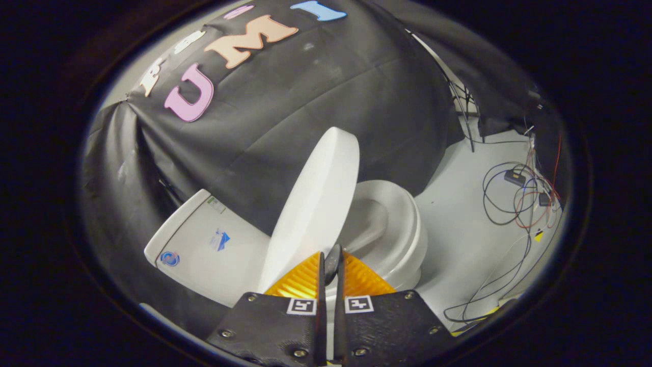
Which of these is closer to the viewer: the white tank seen at <204, 244> or pixel <359, 126>?
[A] the white tank seen at <204, 244> [B] pixel <359, 126>
A

Determine the distance from the white tank seen at <204, 244> to pixel <393, 197>.
[A] 47 centimeters [B] 29 centimeters
A

Estimate the camera's range to the seat seen at <395, 219>.
[A] 51 centimeters [B] 90 centimeters [C] 29 centimeters
C

What's the camera depth reading for pixel <444, 105>?
[A] 60 centimeters [B] 29 centimeters
A

whats closer to the camera pixel <393, 197> or pixel <423, 154>
[A] pixel <423, 154> [B] pixel <393, 197>
B

How far is pixel <204, 209> located from the seat seen at <395, 219>?
[A] 27 centimeters [B] 50 centimeters
B

